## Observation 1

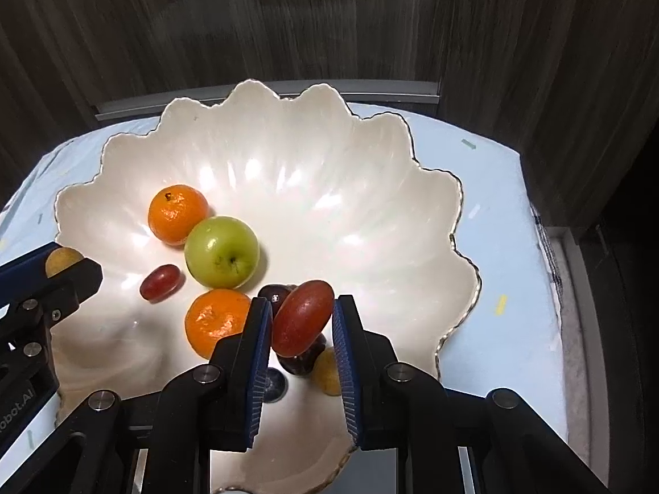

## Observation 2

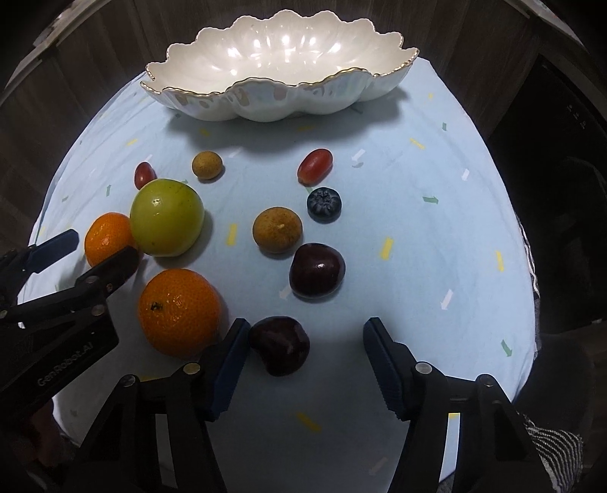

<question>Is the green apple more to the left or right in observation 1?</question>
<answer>left</answer>
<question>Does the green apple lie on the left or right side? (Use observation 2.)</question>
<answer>left</answer>
